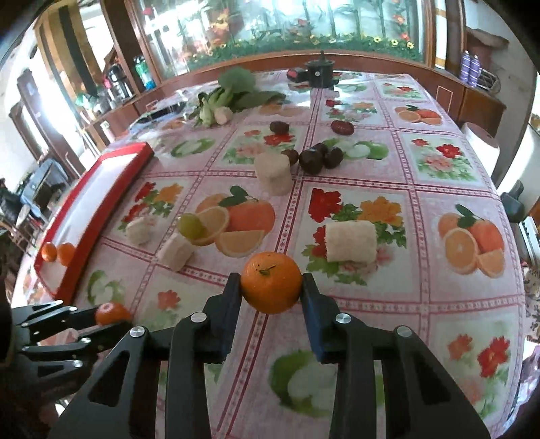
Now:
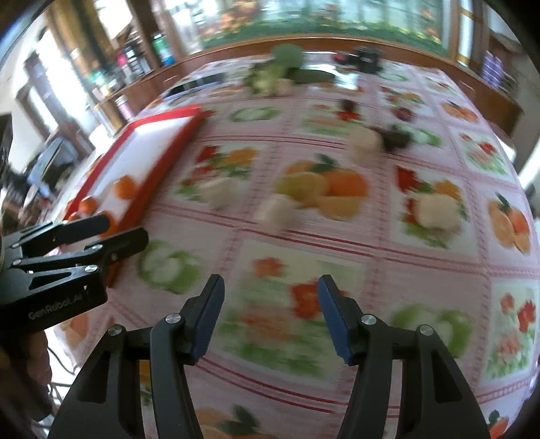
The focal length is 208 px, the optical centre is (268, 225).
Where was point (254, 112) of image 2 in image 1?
[192, 145]
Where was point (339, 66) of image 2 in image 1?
[292, 84]
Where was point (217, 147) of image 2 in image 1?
[154, 184]
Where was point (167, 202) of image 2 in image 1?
[111, 236]
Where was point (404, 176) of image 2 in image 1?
[322, 200]
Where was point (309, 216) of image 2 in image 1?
[209, 253]
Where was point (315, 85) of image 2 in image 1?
[258, 108]
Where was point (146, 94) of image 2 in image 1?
[129, 119]
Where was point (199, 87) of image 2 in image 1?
[160, 118]
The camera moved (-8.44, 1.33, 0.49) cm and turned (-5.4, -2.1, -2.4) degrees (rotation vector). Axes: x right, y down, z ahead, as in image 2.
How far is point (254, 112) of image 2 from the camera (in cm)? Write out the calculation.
Same point in image 1: (192, 145)
Lens distortion: too large to triangulate
Depth ≈ 28.8 cm
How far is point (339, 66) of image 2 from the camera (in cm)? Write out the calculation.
Same point in image 1: (292, 84)
Lens distortion: too large to triangulate
Depth ≈ 37.1 cm
